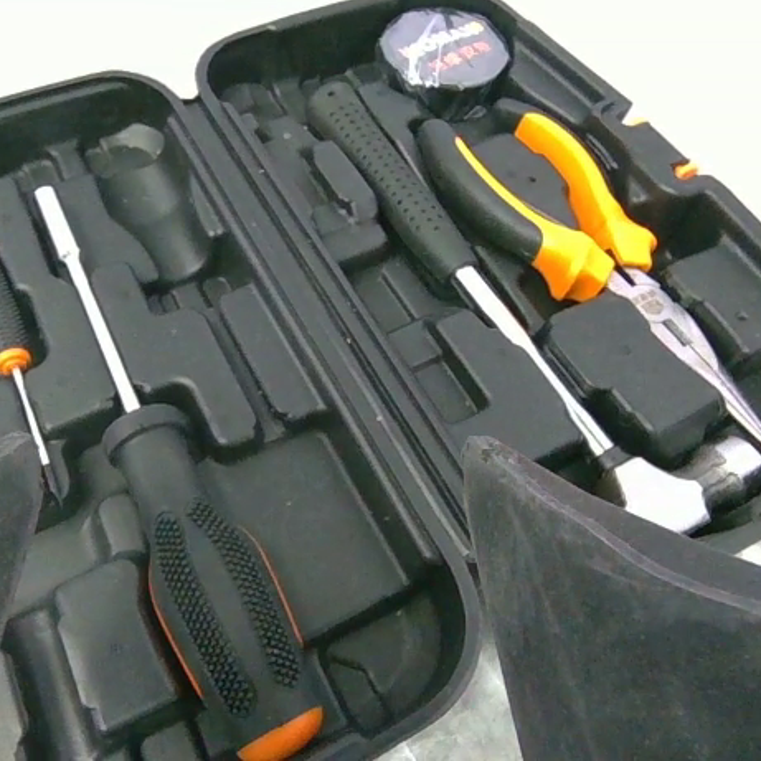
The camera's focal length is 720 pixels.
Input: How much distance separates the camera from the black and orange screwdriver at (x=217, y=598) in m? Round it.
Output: 0.17 meters
